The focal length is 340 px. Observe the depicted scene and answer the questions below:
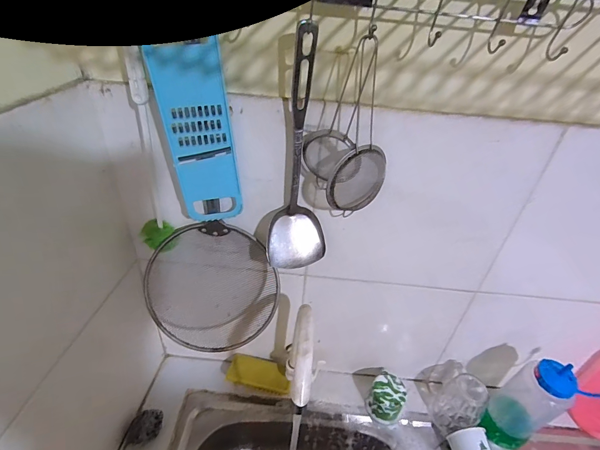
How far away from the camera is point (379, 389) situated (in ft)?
2.23

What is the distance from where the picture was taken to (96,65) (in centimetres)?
43.0

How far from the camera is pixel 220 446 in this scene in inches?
27.09

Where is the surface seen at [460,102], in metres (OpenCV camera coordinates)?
(0.201, -0.153, 0.425)

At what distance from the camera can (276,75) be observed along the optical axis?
41.9cm

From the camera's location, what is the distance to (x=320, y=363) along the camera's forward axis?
652mm

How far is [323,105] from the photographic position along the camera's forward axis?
0.43m

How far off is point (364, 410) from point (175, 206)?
560 mm

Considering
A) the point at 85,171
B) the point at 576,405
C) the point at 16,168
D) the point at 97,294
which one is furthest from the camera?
the point at 576,405

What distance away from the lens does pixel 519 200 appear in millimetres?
482

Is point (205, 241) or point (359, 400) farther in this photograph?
point (359, 400)

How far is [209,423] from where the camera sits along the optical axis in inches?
26.90

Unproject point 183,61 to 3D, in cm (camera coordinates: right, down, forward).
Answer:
(-13.1, -18.2, 37.9)

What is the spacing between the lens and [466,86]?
16.26 inches

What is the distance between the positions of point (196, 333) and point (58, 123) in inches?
18.87

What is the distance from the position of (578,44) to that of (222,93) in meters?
0.40

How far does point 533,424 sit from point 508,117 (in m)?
0.60

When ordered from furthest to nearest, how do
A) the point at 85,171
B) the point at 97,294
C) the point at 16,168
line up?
the point at 97,294 → the point at 85,171 → the point at 16,168

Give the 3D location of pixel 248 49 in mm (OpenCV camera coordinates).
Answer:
(-61, -209, 405)

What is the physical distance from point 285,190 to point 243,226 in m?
0.10

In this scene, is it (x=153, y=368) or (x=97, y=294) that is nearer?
(x=97, y=294)

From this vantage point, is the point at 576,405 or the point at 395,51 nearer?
the point at 395,51

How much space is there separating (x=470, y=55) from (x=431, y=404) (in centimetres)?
67.9
